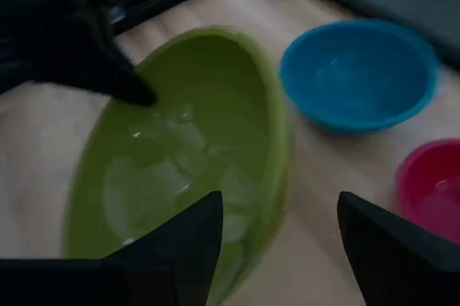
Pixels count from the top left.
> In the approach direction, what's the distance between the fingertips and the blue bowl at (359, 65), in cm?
Approximately 25.4 cm.
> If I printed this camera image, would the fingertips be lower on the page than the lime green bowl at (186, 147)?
Yes.
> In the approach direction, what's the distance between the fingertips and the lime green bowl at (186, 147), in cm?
Approximately 10.5 cm.
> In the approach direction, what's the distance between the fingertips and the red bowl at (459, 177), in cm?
Approximately 13.0 cm.
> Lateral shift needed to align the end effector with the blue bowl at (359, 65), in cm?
I'd say 11.9 cm to the right.
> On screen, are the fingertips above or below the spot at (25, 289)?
In the picture, the fingertips are above the spot at (25, 289).
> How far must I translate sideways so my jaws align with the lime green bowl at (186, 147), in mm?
That's 61 mm to the left.
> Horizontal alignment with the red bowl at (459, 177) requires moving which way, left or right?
Pretty sure it's right.
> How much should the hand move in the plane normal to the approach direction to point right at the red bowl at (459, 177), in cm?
Shift 17.8 cm to the right and 5.1 cm down.
